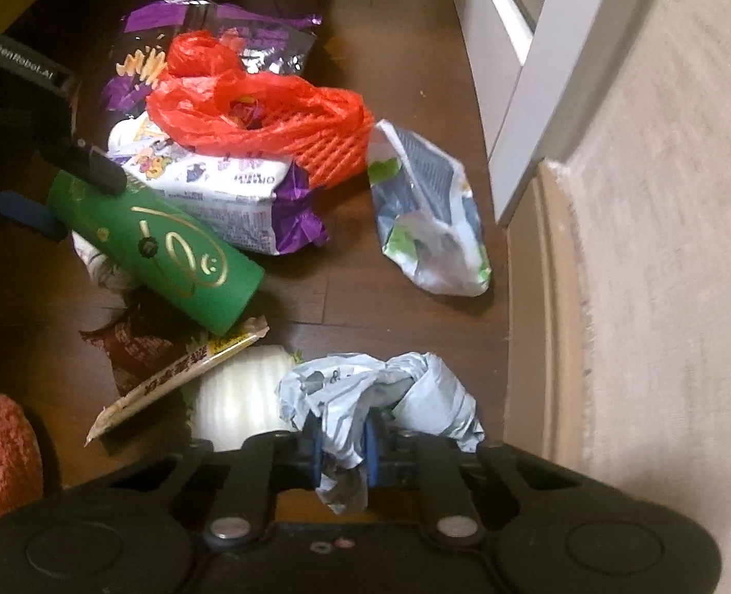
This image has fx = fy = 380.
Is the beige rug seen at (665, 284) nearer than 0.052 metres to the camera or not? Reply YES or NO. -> NO.
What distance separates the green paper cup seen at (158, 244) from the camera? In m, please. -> About 0.182 metres.
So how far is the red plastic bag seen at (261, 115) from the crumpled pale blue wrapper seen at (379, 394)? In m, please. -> About 0.221 metres.
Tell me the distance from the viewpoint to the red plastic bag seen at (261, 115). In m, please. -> About 0.249 metres.
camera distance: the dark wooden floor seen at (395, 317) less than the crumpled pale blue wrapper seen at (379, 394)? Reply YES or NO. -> NO.
